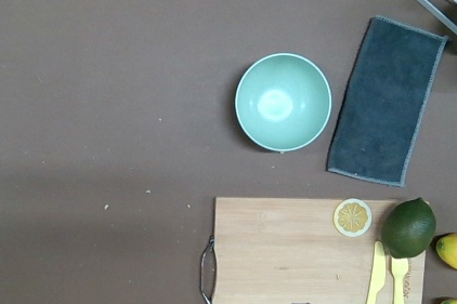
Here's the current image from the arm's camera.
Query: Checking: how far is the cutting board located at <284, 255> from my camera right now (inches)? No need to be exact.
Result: Around 25 in.
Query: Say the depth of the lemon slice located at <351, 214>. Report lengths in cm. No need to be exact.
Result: Around 63 cm.
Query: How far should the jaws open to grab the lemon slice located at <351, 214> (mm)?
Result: Around 57 mm.
